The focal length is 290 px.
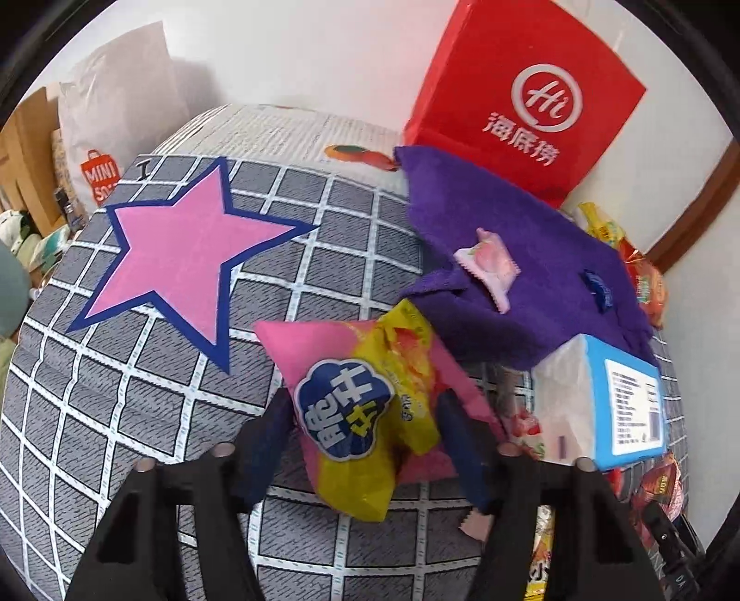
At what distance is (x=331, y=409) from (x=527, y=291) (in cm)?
21.1

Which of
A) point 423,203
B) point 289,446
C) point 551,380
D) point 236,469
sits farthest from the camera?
point 423,203

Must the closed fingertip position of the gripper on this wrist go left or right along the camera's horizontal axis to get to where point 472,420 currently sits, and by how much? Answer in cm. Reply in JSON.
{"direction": "right", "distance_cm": 3.7}

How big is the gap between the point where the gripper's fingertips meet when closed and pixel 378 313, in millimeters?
60

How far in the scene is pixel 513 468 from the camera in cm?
6.5

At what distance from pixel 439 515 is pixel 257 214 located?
0.753ft

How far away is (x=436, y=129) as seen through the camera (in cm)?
25.3

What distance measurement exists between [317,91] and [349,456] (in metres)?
0.428

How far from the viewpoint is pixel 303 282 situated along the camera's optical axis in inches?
6.82

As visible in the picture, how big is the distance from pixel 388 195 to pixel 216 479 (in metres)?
0.244

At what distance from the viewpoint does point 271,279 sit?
0.168m

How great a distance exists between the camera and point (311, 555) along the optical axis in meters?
0.100

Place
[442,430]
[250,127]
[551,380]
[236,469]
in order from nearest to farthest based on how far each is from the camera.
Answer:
1. [236,469]
2. [442,430]
3. [551,380]
4. [250,127]

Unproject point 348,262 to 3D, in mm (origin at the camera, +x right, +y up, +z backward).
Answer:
(-11, 40, -189)

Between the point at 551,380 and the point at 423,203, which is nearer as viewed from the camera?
the point at 551,380

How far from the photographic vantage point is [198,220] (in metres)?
0.174

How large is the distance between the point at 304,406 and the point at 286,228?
137mm

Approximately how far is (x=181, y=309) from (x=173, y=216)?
0.086 m

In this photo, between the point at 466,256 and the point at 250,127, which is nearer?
the point at 466,256

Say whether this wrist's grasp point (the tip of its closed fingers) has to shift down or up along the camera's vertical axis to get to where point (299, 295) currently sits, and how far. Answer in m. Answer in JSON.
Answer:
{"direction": "up", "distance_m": 0.051}

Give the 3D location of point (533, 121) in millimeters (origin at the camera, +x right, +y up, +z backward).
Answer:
(182, 217, -210)

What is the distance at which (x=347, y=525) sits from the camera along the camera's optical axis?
112 millimetres

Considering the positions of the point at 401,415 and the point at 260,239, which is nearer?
the point at 401,415

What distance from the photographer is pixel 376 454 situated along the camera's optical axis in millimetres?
104

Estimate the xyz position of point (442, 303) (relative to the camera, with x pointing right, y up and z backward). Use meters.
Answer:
(0.042, 0.009, -0.150)

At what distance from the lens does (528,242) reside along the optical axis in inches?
10.55

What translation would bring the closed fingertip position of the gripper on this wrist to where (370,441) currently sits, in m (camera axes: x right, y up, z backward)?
(0.002, -0.011, 0.028)
